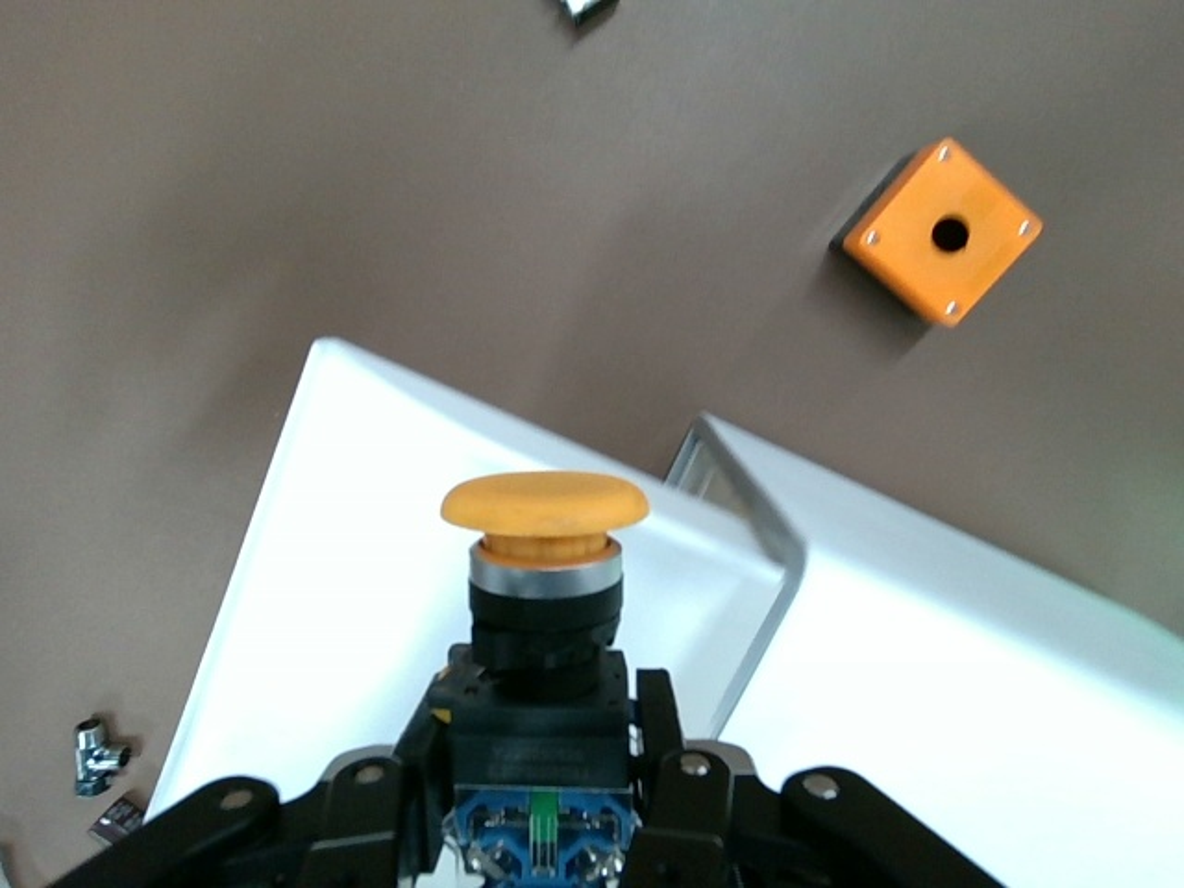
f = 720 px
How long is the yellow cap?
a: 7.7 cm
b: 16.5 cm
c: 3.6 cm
c
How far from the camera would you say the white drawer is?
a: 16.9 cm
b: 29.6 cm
b
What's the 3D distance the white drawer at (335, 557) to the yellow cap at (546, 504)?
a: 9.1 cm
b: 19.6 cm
b
